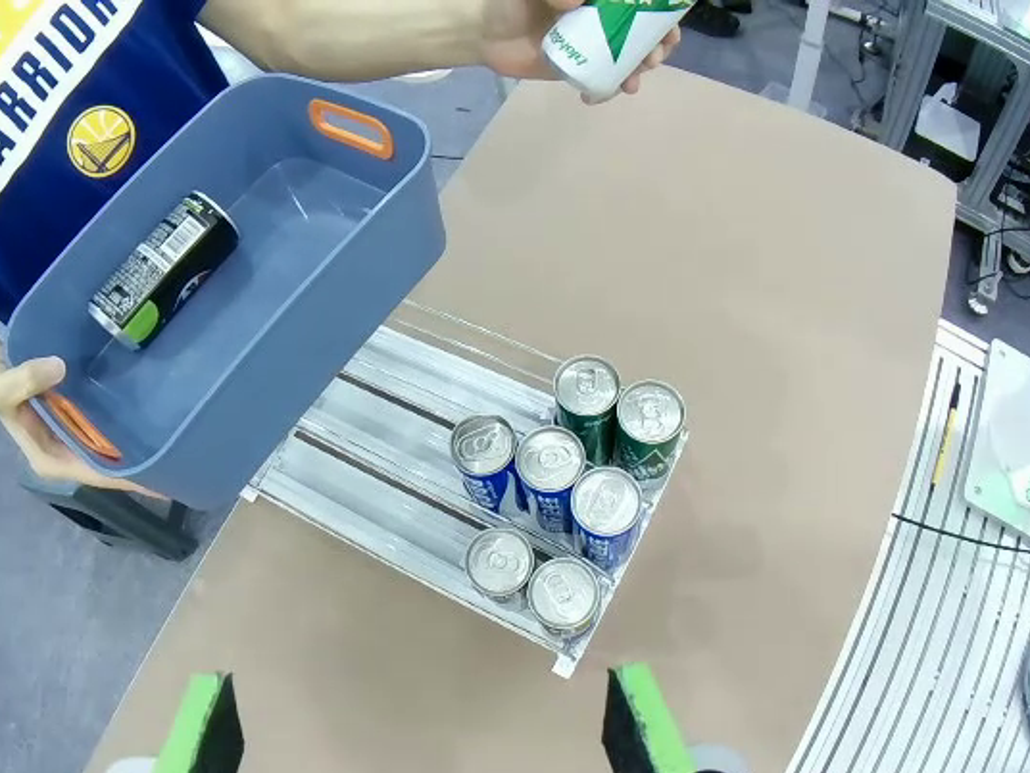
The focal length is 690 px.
> Width across the green can at 585,383, please.
A) 4.4 cm
B) 2.6 cm
A
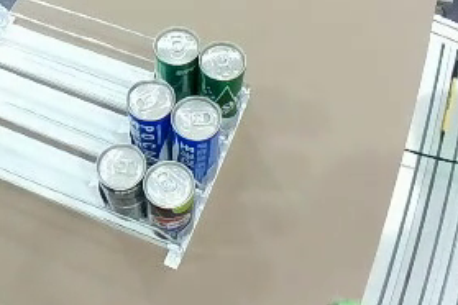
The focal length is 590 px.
> Width across the blue beverage can at 194,118, please.
A) 9.1 cm
B) 4.4 cm
B
